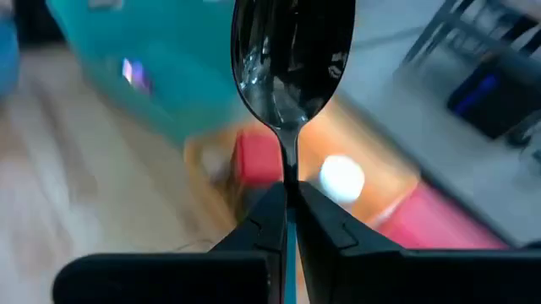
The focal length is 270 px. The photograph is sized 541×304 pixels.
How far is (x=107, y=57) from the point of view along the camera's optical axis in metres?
0.43

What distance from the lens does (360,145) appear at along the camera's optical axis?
43.3 cm

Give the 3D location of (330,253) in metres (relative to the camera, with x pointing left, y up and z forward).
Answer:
(-0.014, -0.024, 0.063)

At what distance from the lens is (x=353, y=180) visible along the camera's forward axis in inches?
10.61

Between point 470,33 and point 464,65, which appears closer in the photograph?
point 470,33

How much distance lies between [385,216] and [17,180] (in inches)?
16.05

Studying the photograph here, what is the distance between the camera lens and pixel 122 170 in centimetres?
32.8

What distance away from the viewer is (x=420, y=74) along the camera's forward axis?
273.0cm

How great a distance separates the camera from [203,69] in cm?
48.0

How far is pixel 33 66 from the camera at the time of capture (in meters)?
0.39

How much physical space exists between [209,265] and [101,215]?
0.31m

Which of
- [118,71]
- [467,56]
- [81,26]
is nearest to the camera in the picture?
[81,26]

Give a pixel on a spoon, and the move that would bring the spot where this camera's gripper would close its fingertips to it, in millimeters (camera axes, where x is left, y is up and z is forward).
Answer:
[291, 62], offset (3, 50, -10)

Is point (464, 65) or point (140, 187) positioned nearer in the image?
point (140, 187)

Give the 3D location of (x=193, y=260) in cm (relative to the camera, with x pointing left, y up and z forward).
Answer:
(0.9, -1.4, 3.4)

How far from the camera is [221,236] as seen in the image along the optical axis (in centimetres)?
31.3

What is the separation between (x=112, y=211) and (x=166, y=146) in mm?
105

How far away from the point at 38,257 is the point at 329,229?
0.996ft
